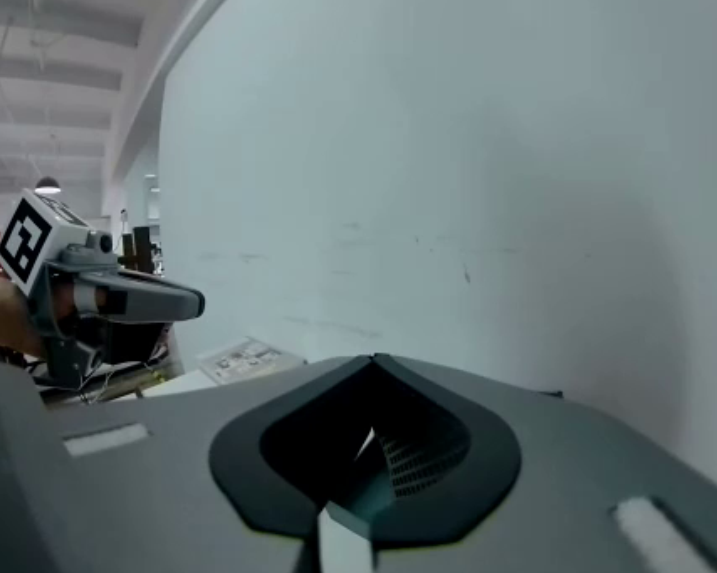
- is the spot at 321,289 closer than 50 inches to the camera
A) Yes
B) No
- A
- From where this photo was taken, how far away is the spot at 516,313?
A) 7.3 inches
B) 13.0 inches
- B
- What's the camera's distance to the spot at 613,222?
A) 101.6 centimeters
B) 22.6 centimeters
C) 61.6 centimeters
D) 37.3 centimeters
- B
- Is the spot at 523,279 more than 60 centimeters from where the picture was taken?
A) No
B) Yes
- A
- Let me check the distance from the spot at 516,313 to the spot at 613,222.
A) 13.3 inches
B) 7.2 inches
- B
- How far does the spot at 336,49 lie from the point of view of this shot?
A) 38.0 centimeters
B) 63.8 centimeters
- A
